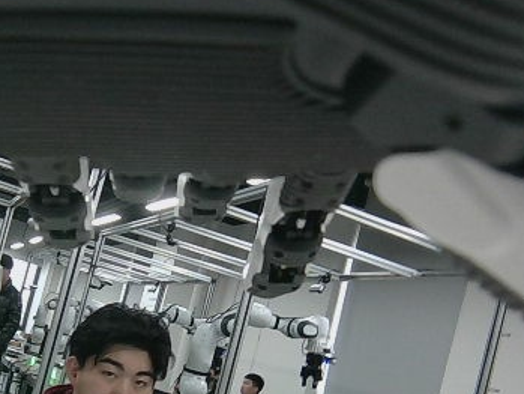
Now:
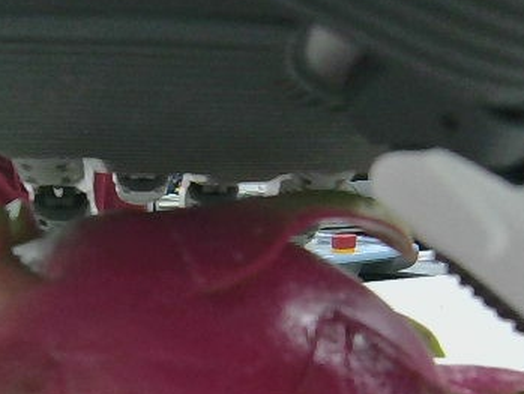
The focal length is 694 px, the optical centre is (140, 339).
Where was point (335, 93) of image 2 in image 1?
on the gripper
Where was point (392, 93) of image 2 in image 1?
on the gripper
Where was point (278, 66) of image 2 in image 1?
on the gripper
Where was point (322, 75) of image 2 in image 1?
on the gripper
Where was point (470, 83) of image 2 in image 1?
on the gripper
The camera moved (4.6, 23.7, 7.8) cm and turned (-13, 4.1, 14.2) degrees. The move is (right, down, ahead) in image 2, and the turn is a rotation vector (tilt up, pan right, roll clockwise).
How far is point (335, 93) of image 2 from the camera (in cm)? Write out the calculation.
Match in image 1: it moves with the camera, so can't triangulate
Depth ≈ 7.6 cm
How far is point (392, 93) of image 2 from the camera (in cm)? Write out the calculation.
Match in image 1: it moves with the camera, so can't triangulate
Depth ≈ 7.2 cm
